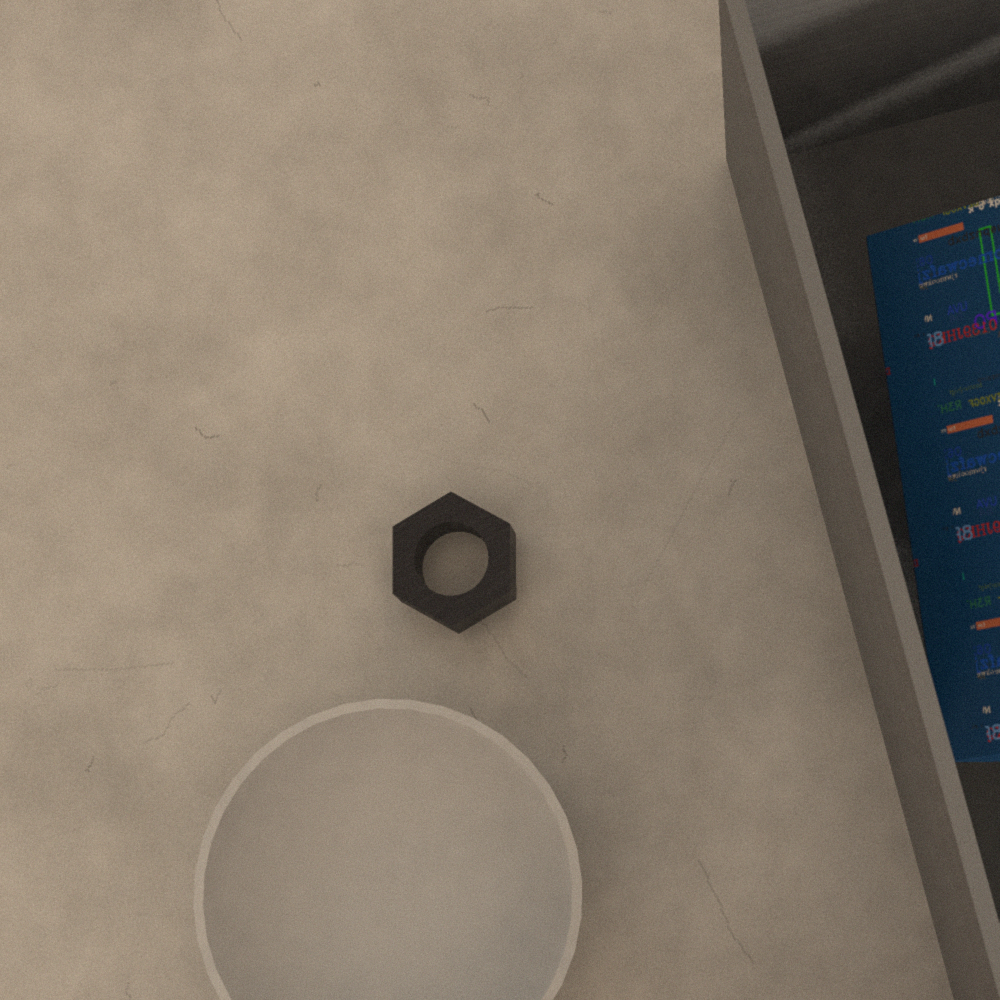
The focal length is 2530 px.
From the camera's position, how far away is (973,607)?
2.377 ft

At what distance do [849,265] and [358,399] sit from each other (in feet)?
0.56

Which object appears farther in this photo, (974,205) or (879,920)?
(879,920)

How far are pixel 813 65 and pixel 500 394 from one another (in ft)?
0.52

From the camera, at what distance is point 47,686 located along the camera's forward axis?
84.8 centimetres

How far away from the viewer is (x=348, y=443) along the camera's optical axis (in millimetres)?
852

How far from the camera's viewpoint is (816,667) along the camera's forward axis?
2.700 ft

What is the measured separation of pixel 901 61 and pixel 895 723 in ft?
0.68

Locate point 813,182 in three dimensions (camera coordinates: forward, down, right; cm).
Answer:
(84.8, -10.7, 10.5)

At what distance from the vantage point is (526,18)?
872 mm

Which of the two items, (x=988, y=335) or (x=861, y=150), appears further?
(x=861, y=150)

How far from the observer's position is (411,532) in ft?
2.70

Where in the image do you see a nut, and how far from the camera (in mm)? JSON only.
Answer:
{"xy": [441, 524], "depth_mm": 825}

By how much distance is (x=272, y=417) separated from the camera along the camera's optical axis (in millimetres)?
857

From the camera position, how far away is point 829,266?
0.84 metres

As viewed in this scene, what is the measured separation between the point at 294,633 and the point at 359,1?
22.2cm

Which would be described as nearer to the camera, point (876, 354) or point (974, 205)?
point (974, 205)

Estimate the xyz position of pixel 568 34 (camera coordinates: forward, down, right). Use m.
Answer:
(0.870, -0.160, 0.024)
